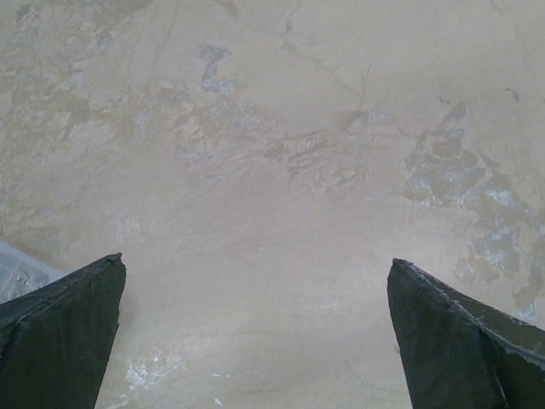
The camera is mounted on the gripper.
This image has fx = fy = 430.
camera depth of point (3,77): 42.0 cm
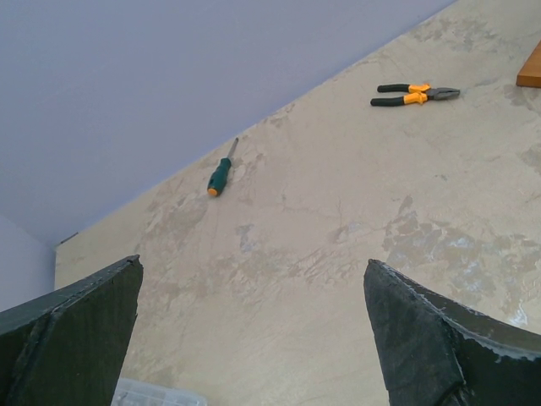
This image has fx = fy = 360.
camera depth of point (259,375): 41.4 cm
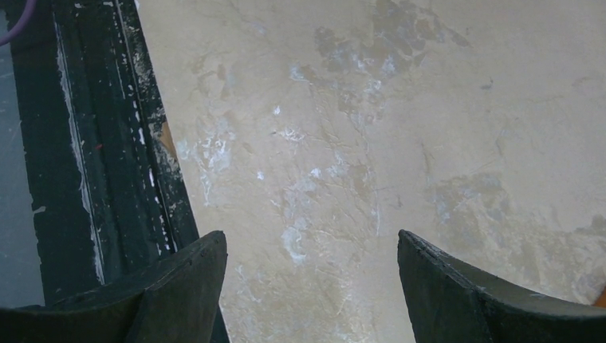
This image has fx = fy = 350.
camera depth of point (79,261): 31.6 cm
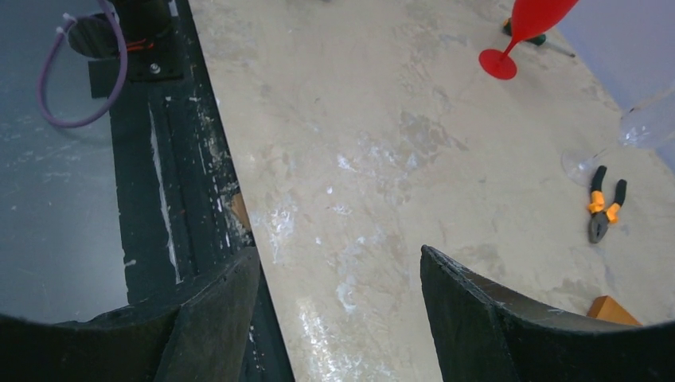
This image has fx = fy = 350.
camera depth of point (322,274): 40.4 cm
